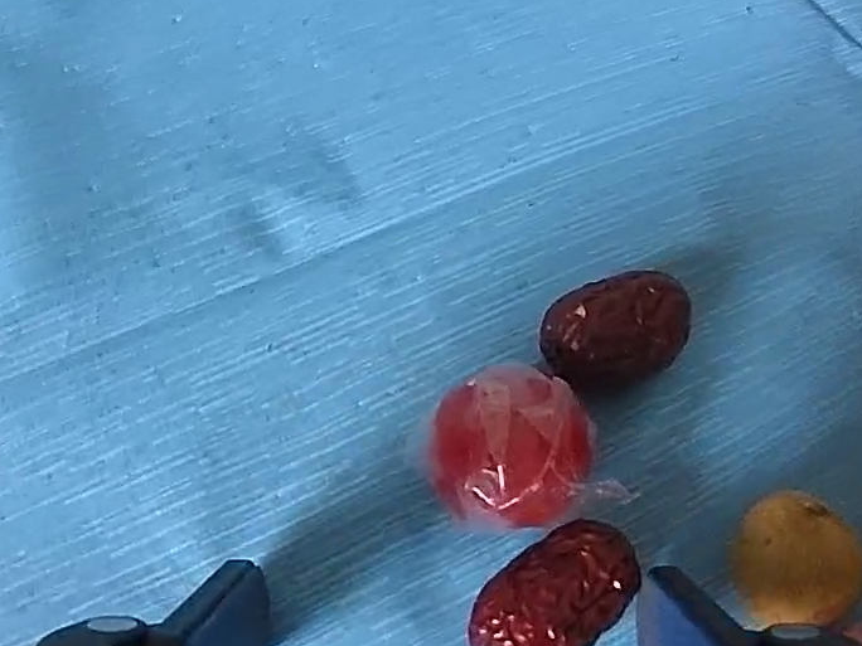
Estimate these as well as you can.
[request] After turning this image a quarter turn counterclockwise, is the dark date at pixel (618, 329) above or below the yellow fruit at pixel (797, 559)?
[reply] below
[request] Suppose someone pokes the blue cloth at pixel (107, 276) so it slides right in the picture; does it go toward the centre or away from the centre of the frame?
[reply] toward the centre
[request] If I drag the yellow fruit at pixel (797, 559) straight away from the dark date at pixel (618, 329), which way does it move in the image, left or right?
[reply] right
